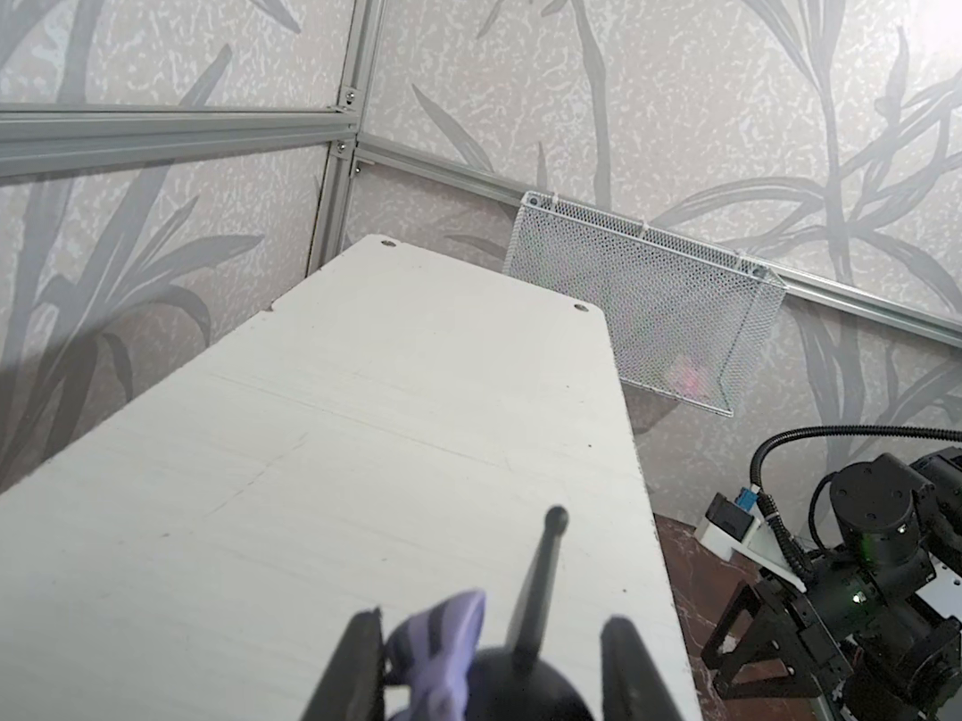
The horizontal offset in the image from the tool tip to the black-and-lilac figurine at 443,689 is 0.3 in to the left.
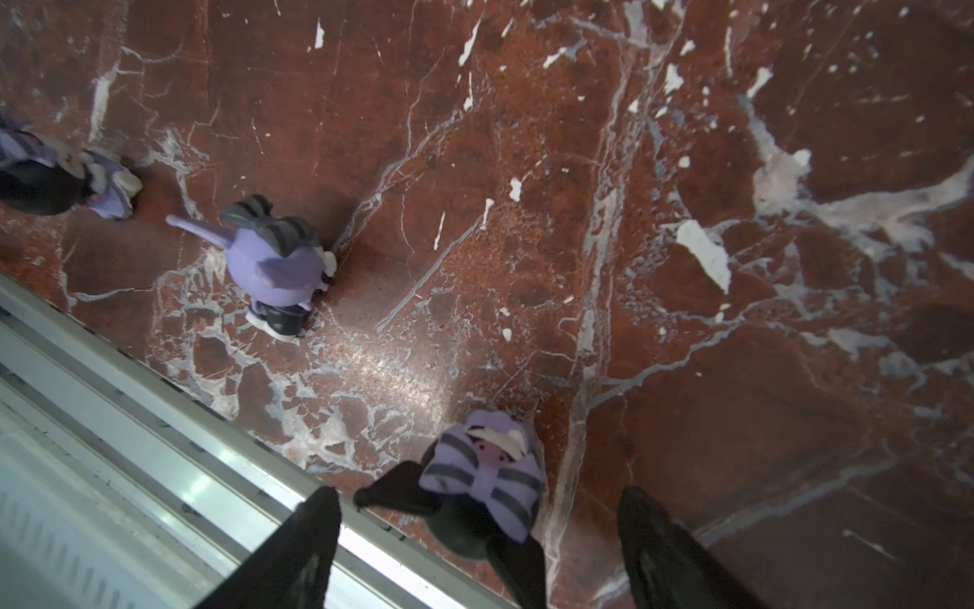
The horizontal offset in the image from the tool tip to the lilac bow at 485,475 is 0.2 in to the right.
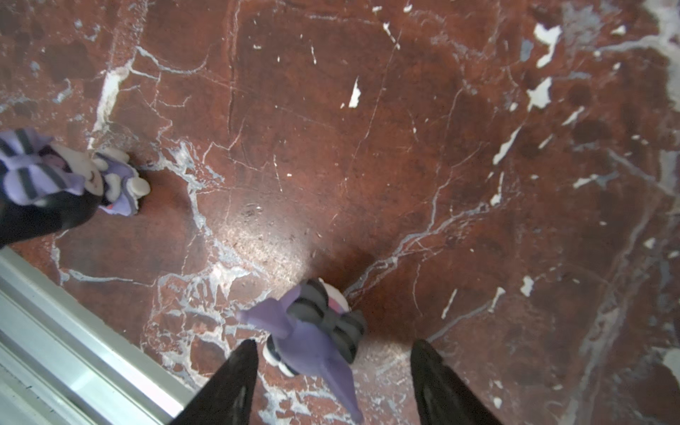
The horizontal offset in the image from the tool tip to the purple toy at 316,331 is 0.2 in to the left.
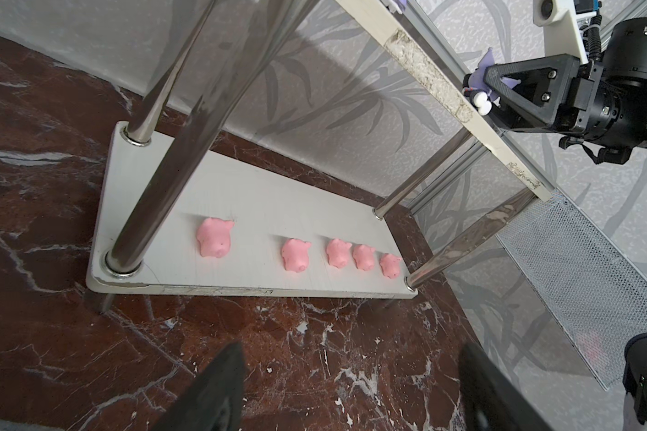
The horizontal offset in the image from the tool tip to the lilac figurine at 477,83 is 5.2 in to the right.
